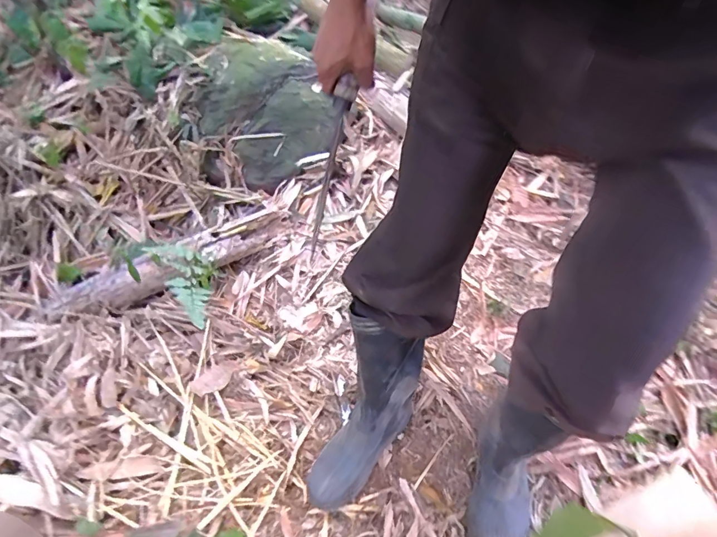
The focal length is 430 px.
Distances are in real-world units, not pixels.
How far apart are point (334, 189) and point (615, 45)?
0.876 m

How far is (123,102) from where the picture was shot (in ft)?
4.680

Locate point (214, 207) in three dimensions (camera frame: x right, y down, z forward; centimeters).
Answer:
(-41.2, -17.5, 122.0)

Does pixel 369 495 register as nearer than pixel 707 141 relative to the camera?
No

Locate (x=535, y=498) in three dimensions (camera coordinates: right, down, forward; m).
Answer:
(0.315, 0.411, 0.763)

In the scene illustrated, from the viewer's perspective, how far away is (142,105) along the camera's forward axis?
1328 mm

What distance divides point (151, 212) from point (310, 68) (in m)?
0.639

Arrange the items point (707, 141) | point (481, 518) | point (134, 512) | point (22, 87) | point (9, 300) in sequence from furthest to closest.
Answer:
point (22, 87)
point (9, 300)
point (134, 512)
point (481, 518)
point (707, 141)

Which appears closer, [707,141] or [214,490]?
[707,141]

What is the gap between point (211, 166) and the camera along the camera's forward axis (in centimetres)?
129.7

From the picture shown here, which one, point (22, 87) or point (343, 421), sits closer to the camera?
point (343, 421)

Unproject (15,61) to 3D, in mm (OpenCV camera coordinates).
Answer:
(-1338, -806, 1669)

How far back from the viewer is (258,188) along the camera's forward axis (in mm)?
1302

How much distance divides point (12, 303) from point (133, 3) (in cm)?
96.2

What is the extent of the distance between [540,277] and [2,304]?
1547 millimetres

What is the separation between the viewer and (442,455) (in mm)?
828

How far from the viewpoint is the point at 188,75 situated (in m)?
1.294

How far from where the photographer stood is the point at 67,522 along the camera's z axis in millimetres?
763

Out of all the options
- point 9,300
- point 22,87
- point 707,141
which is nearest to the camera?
point 707,141

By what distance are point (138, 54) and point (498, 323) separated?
51.57 inches

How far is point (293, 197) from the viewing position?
4.013 ft

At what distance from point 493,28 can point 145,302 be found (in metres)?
0.969

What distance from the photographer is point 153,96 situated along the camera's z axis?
1294 mm
